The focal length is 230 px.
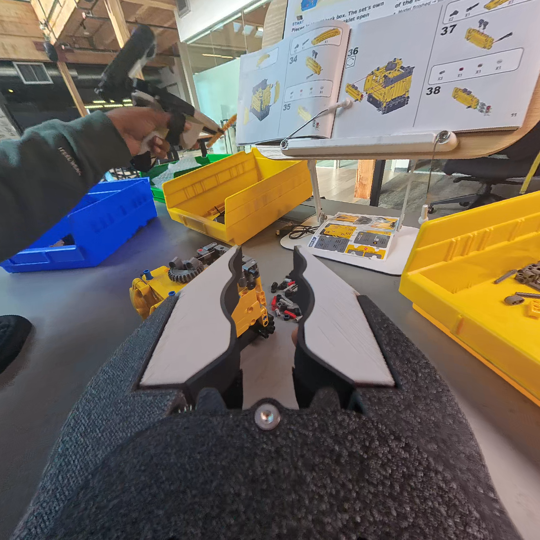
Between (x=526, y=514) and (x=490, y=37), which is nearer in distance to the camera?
(x=526, y=514)

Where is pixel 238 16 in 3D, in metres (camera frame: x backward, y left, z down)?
(-3.958, 0.548, -4.430)

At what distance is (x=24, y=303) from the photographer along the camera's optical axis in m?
0.355

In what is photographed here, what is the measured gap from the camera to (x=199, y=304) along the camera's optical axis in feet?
0.291

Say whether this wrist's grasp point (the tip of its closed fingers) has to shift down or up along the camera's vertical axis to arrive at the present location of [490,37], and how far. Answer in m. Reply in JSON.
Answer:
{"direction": "up", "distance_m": 0.210}

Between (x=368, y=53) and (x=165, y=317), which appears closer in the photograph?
(x=165, y=317)

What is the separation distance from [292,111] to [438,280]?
288 mm

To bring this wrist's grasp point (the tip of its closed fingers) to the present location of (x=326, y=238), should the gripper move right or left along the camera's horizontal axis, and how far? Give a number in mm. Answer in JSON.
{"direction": "right", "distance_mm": 101}

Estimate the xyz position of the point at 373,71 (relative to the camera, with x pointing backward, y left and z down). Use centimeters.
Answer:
(-27.1, -12.3, -23.8)

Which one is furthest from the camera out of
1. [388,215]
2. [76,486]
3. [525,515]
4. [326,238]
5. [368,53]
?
[388,215]

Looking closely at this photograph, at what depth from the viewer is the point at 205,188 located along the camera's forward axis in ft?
1.806

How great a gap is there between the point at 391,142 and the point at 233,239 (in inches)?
10.81

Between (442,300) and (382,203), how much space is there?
8.203ft

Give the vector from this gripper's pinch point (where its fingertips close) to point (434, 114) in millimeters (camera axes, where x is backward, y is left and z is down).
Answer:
(-92, -178, -153)

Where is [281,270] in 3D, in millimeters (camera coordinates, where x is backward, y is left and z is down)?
(-355, -18, 2)

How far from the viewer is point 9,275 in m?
0.441

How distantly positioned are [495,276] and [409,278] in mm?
148

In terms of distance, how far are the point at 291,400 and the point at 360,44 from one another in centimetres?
40.3

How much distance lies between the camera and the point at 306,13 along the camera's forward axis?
0.307m

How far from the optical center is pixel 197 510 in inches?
1.54

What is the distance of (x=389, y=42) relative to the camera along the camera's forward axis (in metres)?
0.260

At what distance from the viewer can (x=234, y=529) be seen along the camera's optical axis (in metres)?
0.037

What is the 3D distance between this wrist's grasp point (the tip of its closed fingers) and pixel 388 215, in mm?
439

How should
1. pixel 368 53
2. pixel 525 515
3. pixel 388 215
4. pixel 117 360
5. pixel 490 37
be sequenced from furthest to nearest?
1. pixel 388 215
2. pixel 368 53
3. pixel 490 37
4. pixel 525 515
5. pixel 117 360

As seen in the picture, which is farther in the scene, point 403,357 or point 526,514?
point 526,514

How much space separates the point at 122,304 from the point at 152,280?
7.09 inches

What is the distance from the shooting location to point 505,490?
0.137 meters
